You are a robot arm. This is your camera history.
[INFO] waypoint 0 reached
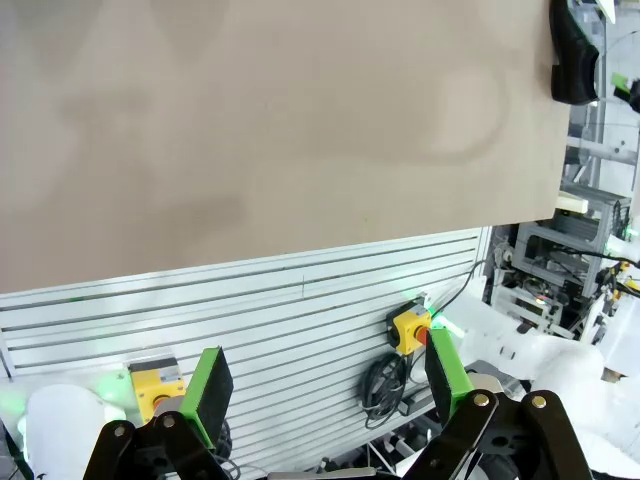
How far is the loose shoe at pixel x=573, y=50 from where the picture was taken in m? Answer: Along the camera's viewing axis, the loose shoe at pixel x=573, y=50 is 0.515 metres out.
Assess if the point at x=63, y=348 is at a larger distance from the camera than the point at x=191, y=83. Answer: Yes.
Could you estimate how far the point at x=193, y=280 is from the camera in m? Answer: The distance between the lens and the point at x=193, y=280 is 0.480 metres.
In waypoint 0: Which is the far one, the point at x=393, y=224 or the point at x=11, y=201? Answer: Of the pair the point at x=393, y=224 and the point at x=11, y=201, the one farther out is the point at x=393, y=224.
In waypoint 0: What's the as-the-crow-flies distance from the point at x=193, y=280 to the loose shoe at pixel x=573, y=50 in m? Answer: Measured point to point, the point at x=193, y=280 and the loose shoe at pixel x=573, y=50 are 0.801 metres apart.
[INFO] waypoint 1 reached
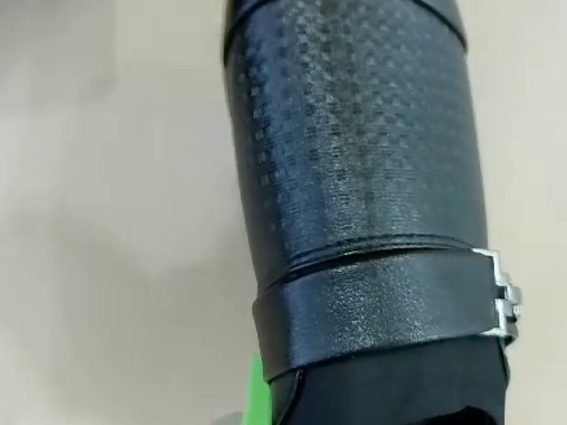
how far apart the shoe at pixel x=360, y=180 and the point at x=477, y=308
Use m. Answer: In the real scene, the shoe at pixel x=360, y=180 and the point at x=477, y=308 are separated by 0.039 metres, point to point.
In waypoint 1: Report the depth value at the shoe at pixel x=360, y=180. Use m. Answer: The camera depth at the shoe at pixel x=360, y=180 is 0.101 metres.
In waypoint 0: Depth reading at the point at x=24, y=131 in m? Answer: The z-distance from the camera to the point at x=24, y=131 is 0.209 metres.
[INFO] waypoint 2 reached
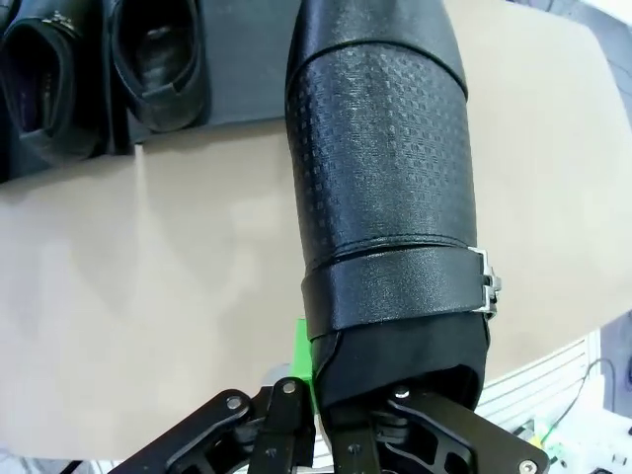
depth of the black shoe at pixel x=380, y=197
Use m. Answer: From the lens, the black shoe at pixel x=380, y=197 is about 0.099 metres away.
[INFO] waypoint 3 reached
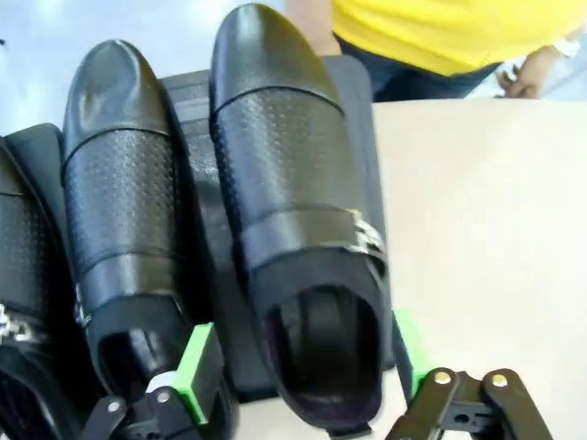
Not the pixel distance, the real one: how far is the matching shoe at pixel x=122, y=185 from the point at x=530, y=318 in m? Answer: The real-world distance between the matching shoe at pixel x=122, y=185 and the point at x=530, y=318 is approximately 0.439 metres.
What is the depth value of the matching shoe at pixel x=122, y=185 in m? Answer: The camera is separated from the matching shoe at pixel x=122, y=185 by 0.171 metres.
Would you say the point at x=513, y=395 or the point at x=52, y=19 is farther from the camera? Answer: Between the point at x=513, y=395 and the point at x=52, y=19, the more distant from the lens is the point at x=52, y=19.
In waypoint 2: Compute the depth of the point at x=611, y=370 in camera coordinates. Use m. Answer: The point at x=611, y=370 lies at roughly 0.618 metres from the camera.
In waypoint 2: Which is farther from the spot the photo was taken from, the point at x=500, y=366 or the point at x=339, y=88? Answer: Ranking the point at x=500, y=366 and the point at x=339, y=88 by depth, the farther comes out as the point at x=500, y=366.
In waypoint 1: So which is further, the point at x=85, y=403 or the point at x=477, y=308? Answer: Of the point at x=85, y=403 and the point at x=477, y=308, the one farther from the camera is the point at x=85, y=403.
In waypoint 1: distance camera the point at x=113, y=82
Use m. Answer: The distance between the lens and the point at x=113, y=82 is 0.216 metres.
